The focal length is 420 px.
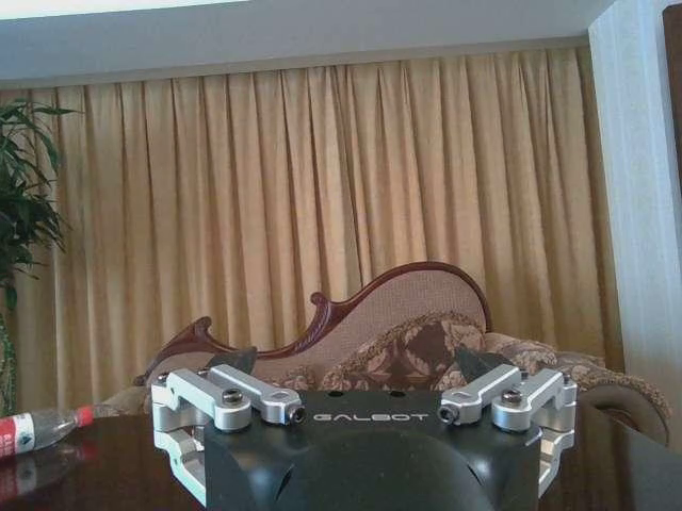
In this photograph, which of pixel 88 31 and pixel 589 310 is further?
pixel 589 310

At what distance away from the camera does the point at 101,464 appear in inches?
23.86

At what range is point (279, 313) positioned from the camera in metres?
2.531

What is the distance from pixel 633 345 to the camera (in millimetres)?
2036

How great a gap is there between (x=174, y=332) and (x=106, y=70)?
61.61 inches

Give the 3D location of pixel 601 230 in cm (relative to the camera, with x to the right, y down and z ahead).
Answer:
(161.3, -16.4, 251.9)

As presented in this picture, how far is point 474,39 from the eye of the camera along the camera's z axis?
230.7 centimetres

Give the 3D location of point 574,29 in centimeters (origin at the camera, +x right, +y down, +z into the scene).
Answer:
(128.8, -123.6, 223.5)

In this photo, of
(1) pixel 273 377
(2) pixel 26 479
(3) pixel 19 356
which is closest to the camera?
(2) pixel 26 479

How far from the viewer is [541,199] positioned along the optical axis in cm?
254.2

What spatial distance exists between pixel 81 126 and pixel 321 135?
1.494 meters

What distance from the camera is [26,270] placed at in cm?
240.1

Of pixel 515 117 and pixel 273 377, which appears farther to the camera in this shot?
pixel 515 117

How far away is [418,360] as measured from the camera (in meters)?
1.673

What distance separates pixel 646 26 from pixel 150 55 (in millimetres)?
2376

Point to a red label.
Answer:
(9, 435)

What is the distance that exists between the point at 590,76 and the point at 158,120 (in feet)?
8.880

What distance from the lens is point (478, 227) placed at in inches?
100.01
